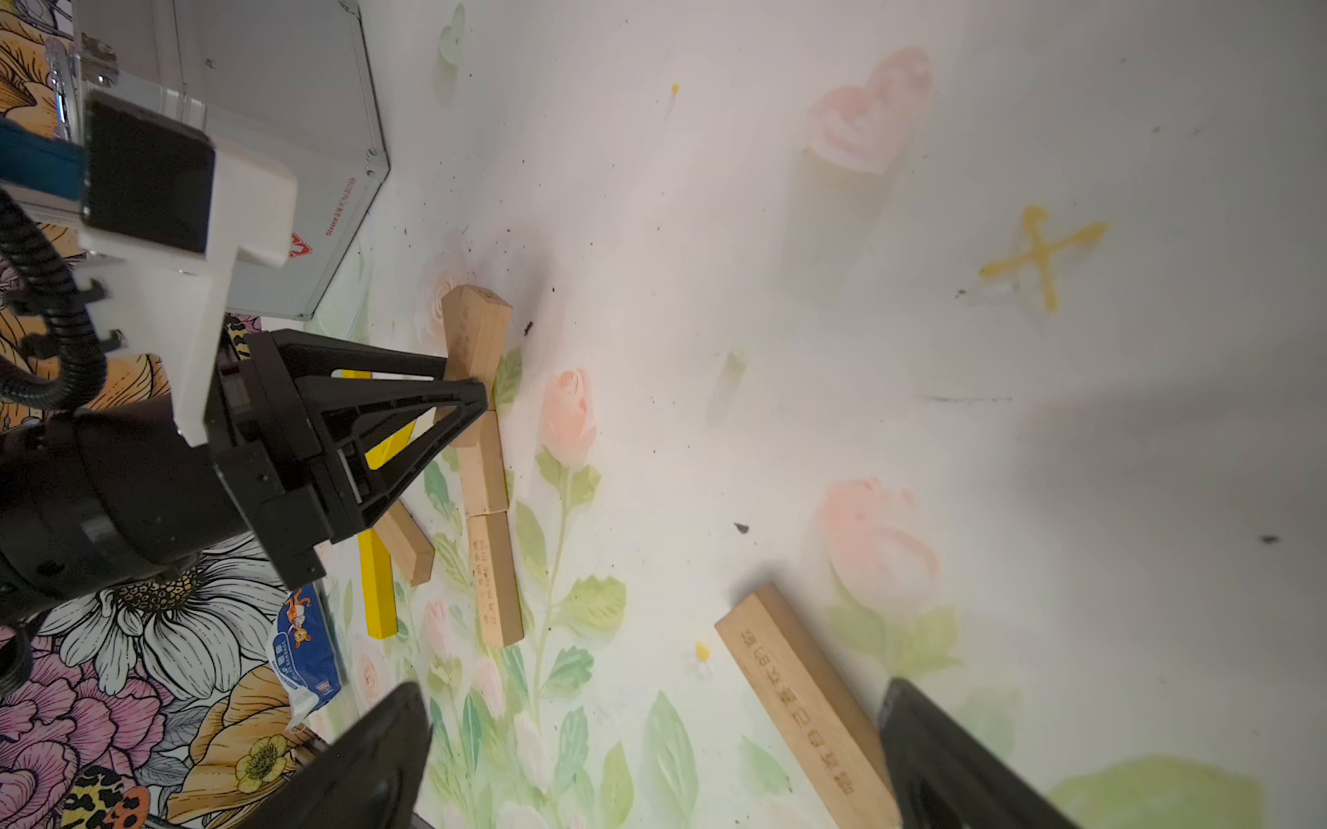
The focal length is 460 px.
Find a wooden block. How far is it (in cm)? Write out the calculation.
Position in the image: (826, 729)
Edge pixels: (782, 735), (850, 693)
Apparent span = sqrt((850 - 782)**2 + (735 - 693)**2) = 80 px
True span ~ 2.8 cm
Distance from the camera = focal length * true span / apparent span = 460 * 2.8 / 80 = 16.1 cm
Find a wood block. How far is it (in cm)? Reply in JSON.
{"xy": [398, 530], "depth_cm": 36.9}
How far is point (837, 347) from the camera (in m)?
0.162
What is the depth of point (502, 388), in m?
0.291
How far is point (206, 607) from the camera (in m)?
0.639
